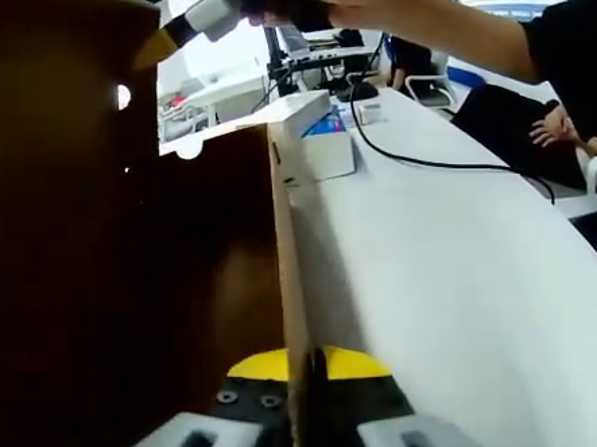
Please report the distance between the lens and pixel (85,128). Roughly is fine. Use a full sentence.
Looking through the camera, pixel (85,128) is about 15 centimetres away.

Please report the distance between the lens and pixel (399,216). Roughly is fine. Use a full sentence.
Looking through the camera, pixel (399,216) is about 24 centimetres away.

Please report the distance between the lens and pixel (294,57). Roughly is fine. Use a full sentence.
Looking through the camera, pixel (294,57) is about 71 centimetres away.

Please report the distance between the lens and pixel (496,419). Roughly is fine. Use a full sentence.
Looking through the camera, pixel (496,419) is about 9 centimetres away.

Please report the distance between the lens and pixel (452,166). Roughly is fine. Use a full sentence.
Looking through the camera, pixel (452,166) is about 28 centimetres away.

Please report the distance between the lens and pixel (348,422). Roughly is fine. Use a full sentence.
Looking through the camera, pixel (348,422) is about 6 centimetres away.

